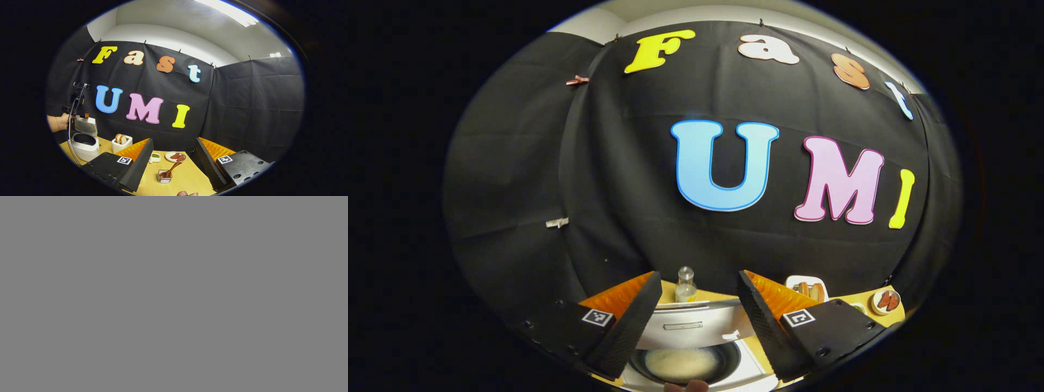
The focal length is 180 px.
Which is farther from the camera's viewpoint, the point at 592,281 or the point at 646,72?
the point at 592,281

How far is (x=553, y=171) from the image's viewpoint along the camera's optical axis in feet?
1.761

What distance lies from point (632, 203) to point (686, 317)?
0.444 metres

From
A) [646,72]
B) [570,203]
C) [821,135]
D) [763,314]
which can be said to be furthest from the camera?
[570,203]

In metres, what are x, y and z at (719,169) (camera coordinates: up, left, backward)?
(0.102, -0.067, -0.503)

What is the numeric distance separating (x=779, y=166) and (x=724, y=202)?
8.10 inches

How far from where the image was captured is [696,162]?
1.673ft

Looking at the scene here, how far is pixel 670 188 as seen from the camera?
0.544 m

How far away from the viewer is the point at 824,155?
414 mm

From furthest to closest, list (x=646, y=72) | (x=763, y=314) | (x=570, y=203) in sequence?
(x=570, y=203) > (x=646, y=72) > (x=763, y=314)

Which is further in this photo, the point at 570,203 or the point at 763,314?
the point at 570,203

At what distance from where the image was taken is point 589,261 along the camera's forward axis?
2.195ft

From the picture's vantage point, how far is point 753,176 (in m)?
0.486

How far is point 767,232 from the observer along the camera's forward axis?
51.0 centimetres

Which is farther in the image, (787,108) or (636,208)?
(636,208)

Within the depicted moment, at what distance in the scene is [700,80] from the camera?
17.54 inches

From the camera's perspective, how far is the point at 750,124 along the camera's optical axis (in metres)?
0.452

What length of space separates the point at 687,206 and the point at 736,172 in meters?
0.193

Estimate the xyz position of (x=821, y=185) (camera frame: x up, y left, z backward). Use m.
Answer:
(0.051, -0.388, -0.437)

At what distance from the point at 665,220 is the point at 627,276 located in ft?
1.302

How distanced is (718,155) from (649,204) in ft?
0.934

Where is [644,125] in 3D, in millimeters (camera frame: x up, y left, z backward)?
(284, 173, -513)

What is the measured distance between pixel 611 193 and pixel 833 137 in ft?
2.641
